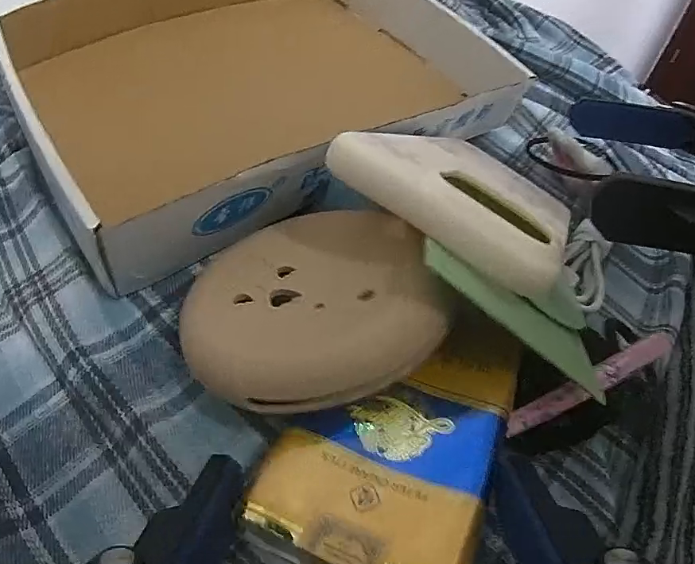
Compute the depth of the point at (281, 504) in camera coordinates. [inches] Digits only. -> 4.0
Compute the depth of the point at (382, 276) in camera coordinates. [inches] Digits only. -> 5.1
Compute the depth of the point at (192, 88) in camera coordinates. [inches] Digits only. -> 8.9
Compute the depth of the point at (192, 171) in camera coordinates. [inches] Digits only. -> 7.7
